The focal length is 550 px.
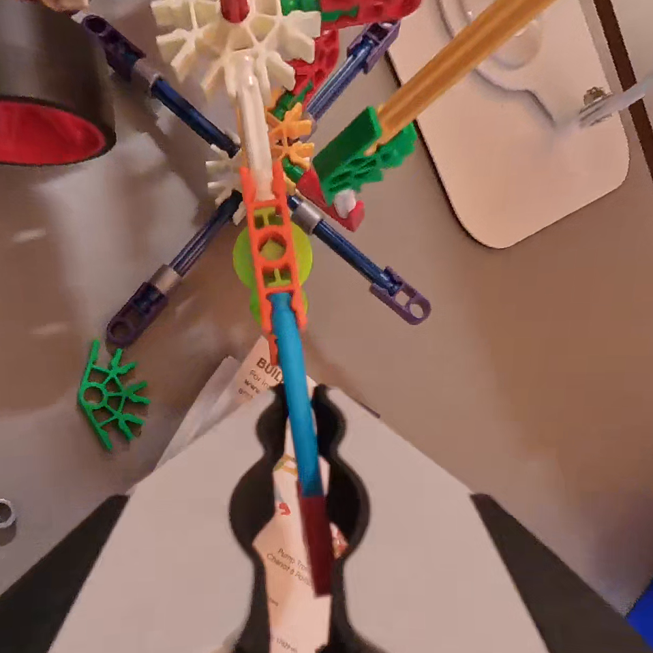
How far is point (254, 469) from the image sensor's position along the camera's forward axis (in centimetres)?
9.7

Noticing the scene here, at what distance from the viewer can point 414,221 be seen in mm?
286

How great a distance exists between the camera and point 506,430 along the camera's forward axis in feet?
0.94

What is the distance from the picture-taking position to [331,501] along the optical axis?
10.5 centimetres

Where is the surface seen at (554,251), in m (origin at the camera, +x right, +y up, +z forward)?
(0.129, 0.035, 0.337)

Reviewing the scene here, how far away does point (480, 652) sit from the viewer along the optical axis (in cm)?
6.2

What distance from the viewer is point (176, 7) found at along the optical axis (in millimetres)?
139

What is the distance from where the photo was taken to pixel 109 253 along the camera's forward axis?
0.670 ft

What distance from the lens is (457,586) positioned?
0.07 m

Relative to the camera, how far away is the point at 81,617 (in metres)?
0.06
